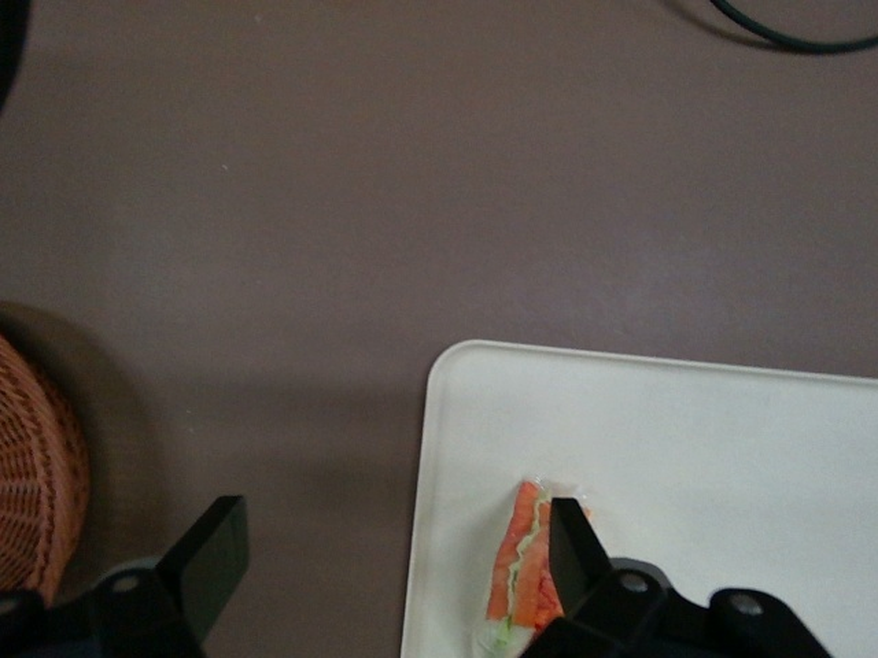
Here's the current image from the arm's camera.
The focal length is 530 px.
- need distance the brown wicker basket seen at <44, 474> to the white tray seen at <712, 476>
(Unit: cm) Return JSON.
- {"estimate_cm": 44.0}
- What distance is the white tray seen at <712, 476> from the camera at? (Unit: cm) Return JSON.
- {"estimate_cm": 36.1}
